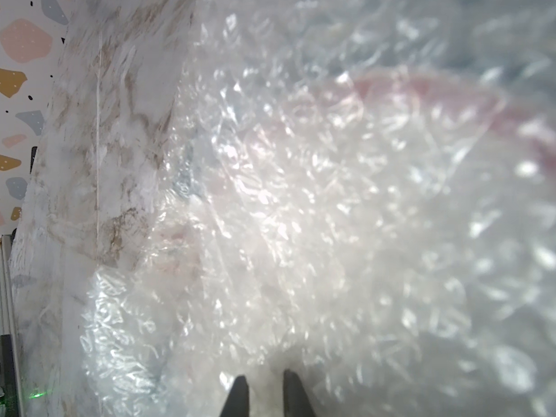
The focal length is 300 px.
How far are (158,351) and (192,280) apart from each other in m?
0.04

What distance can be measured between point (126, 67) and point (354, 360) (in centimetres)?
26.0

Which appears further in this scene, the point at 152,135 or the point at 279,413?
the point at 152,135

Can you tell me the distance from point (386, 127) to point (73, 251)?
29.5cm

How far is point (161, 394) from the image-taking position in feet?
0.48

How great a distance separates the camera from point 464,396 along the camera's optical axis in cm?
7.2

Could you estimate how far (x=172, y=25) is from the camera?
0.20 m

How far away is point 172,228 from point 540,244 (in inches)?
5.76

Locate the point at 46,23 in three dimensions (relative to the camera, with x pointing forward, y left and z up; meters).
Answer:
(0.451, 0.350, 0.259)

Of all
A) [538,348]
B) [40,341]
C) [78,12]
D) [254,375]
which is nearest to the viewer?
[538,348]

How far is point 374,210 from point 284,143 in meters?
0.04

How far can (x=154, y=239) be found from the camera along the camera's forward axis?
174mm

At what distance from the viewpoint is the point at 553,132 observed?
2.70 inches

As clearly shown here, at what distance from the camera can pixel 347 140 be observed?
95mm

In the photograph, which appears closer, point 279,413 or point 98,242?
point 279,413

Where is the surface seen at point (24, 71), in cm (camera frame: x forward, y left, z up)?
(45.9, 39.1, 19.6)

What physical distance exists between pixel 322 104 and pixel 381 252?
4.9cm

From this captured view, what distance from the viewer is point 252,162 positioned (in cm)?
11.8

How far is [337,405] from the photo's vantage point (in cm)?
9.1

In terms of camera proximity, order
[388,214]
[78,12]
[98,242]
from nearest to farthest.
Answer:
[388,214] < [98,242] < [78,12]

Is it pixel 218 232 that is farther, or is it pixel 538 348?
pixel 218 232

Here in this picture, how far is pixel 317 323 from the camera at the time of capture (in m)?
0.10

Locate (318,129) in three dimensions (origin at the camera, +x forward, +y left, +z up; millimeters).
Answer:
(101, -13, 24)
